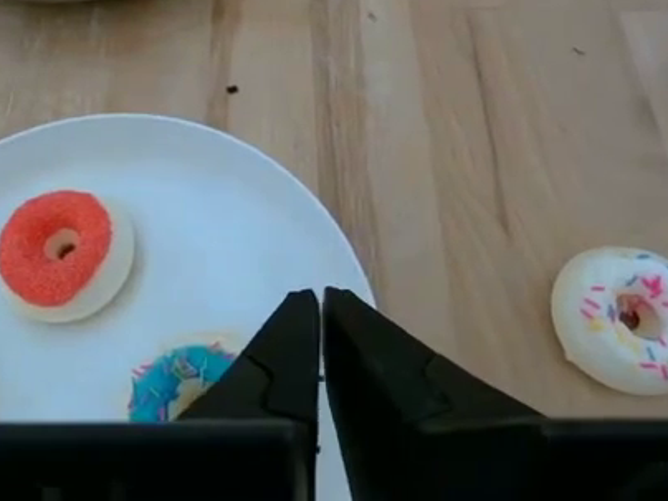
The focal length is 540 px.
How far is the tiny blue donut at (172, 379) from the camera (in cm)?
16.8
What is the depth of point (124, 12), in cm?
27.1
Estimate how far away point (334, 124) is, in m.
0.237
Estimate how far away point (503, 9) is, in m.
0.260
